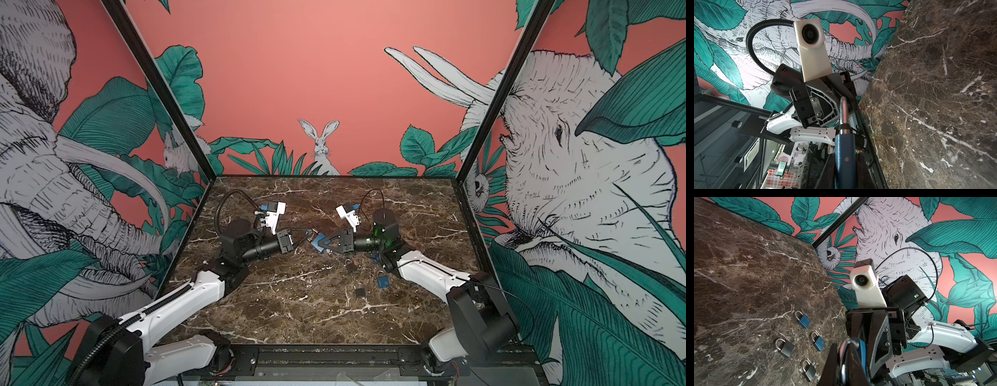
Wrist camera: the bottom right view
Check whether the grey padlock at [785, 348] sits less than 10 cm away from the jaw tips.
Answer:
no
